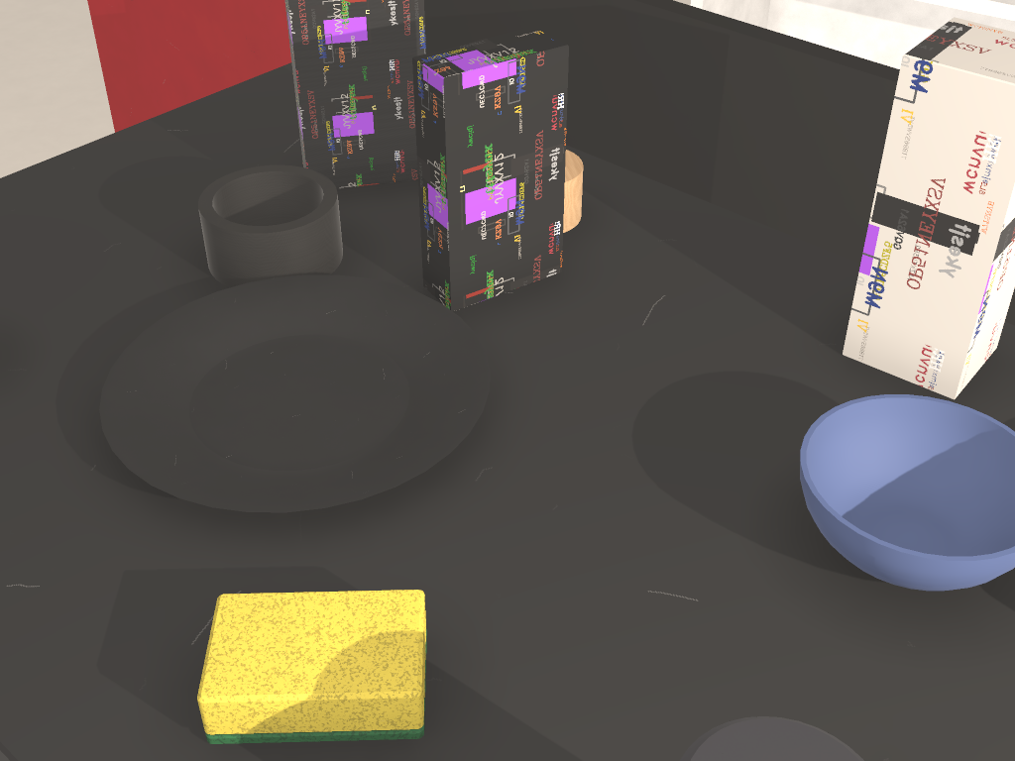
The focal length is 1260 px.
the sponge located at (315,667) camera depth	56 cm
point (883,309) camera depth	77 cm
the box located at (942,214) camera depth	71 cm
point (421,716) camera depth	56 cm
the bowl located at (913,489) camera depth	70 cm
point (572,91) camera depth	107 cm
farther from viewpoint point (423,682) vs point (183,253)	point (183,253)
